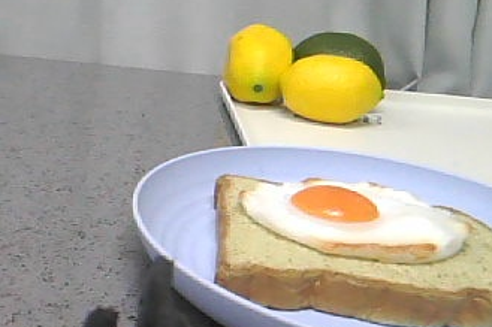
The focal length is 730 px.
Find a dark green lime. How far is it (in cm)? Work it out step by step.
Pixel: (344, 50)
Edges: (302, 40), (383, 67)
Size in the image = sqrt((383 - 302)^2 + (67 - 40)^2) = 85 px
Physical size: about 7.5 cm
Depth = focal length * physical size / size in the image = 730 * 7.5 / 85 = 64.4 cm
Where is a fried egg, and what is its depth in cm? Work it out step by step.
Pixel: (352, 212)
Edges: (243, 203), (467, 234)
Size in the image = sqrt((467 - 243)^2 + (234 - 203)^2) = 226 px
Physical size: about 10.3 cm
Depth = focal length * physical size / size in the image = 730 * 10.3 / 226 = 33.3 cm
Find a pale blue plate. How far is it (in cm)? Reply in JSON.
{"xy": [180, 223], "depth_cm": 37.6}
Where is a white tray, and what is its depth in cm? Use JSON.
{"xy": [456, 133], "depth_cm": 64.1}
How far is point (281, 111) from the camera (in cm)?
65.1
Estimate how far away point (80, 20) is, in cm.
76.2
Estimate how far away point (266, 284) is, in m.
0.31
